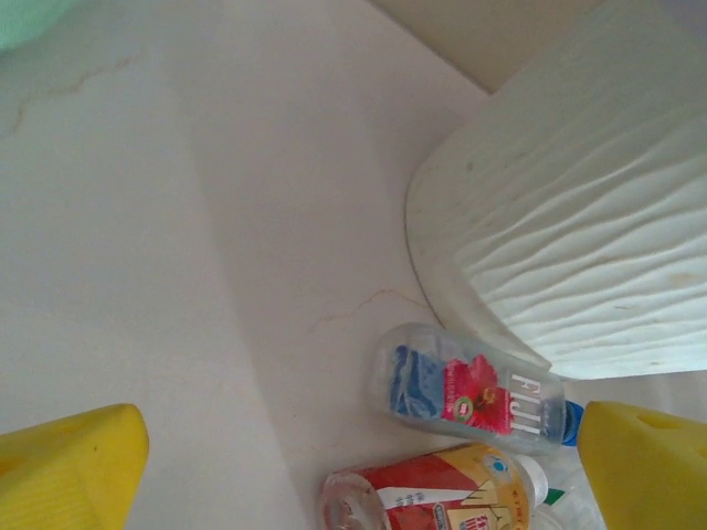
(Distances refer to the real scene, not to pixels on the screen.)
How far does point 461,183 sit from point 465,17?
0.275m

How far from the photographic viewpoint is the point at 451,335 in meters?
0.249

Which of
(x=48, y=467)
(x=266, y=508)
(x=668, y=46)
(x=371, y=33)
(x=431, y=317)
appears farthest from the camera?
(x=371, y=33)

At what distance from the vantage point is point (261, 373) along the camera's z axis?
9.01 inches

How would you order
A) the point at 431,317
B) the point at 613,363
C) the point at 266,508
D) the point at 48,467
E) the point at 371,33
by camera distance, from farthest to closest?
1. the point at 371,33
2. the point at 431,317
3. the point at 613,363
4. the point at 266,508
5. the point at 48,467

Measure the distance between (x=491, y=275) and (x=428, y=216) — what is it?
0.223 feet

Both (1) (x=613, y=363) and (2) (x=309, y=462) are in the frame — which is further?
(1) (x=613, y=363)

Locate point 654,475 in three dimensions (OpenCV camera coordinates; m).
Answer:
(0.049, 0.035, 0.071)

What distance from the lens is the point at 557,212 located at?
22.0 centimetres

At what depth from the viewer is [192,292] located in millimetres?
225

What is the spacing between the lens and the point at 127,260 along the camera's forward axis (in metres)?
0.213

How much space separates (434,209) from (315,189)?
0.083m

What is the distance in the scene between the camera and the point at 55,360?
182mm

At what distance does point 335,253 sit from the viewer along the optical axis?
0.285 metres

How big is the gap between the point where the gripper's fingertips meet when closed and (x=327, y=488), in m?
0.141

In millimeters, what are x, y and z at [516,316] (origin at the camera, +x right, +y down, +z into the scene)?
(99, 32, 264)

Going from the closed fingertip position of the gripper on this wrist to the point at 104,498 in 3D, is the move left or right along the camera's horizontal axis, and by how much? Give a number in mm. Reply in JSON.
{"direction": "left", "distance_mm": 49}

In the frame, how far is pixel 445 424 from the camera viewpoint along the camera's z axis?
226 millimetres

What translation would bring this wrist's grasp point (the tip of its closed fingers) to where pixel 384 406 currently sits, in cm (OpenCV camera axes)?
(1.5, 4.4, 14.6)

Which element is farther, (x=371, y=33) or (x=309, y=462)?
(x=371, y=33)

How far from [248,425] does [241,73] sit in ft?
0.751

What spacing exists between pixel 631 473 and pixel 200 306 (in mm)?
196

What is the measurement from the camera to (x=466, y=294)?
0.283 m

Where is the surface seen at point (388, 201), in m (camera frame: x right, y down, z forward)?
(0.026, -0.048, 0.331)

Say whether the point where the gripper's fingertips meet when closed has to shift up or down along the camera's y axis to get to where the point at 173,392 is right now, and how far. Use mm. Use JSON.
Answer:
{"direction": "down", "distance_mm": 25}

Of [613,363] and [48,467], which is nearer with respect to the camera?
[48,467]

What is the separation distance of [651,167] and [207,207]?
0.721ft
